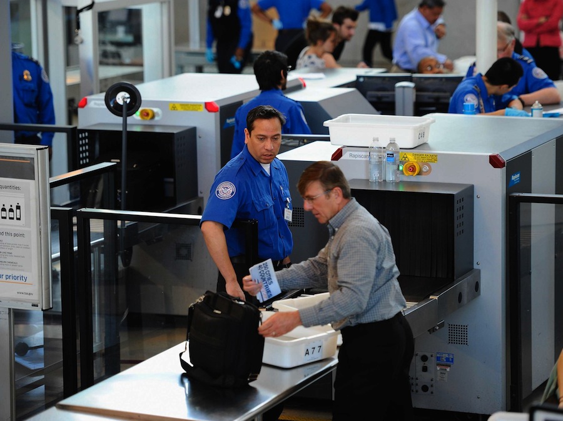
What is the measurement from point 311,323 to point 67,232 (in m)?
2.51

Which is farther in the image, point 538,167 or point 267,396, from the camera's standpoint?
point 538,167

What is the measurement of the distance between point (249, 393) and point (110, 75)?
1376 centimetres

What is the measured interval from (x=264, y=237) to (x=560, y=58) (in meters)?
13.9

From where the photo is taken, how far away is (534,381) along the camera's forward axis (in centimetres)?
846

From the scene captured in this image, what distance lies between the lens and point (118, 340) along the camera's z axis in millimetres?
9037

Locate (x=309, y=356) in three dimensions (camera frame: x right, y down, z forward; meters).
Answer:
(0.11, 0.55, 6.08)

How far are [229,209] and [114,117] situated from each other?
161 inches

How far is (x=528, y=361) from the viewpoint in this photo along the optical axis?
8.32m

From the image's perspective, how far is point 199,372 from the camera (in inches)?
232

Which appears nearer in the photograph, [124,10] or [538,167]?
[538,167]

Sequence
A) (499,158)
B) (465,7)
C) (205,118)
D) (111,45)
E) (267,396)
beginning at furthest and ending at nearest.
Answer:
(465,7) → (111,45) → (205,118) → (499,158) → (267,396)

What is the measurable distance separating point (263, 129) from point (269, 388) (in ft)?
6.34

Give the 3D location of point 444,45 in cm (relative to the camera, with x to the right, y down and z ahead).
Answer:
(278, -281, 2742)

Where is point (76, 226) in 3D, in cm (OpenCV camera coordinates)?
(-107, 8, 836)

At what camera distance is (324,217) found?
19.4ft

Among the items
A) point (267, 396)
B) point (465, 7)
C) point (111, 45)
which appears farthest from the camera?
point (465, 7)

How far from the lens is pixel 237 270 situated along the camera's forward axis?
766 centimetres

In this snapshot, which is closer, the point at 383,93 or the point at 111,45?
the point at 383,93

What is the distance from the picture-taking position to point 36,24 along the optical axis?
1493 cm

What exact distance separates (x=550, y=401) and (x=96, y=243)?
3.34m

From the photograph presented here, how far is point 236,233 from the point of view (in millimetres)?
7636

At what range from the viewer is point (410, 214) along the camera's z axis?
25.7ft
